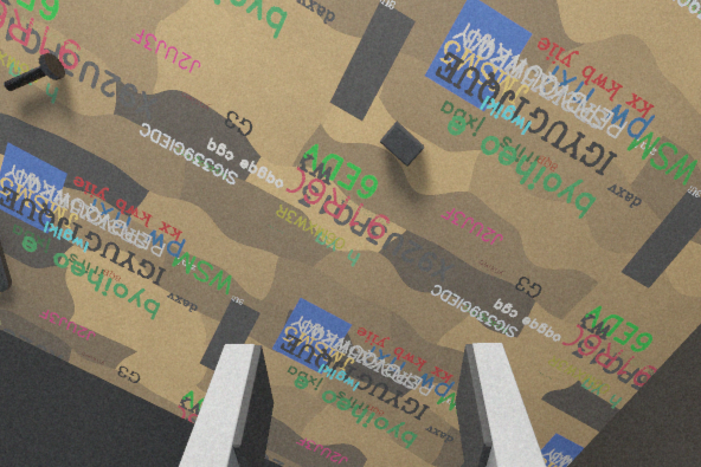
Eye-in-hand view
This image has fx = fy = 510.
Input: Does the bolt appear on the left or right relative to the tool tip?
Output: left
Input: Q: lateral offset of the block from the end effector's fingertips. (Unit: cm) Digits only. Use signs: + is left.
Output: -2.5
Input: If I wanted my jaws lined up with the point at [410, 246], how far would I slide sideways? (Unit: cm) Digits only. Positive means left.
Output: -3.5
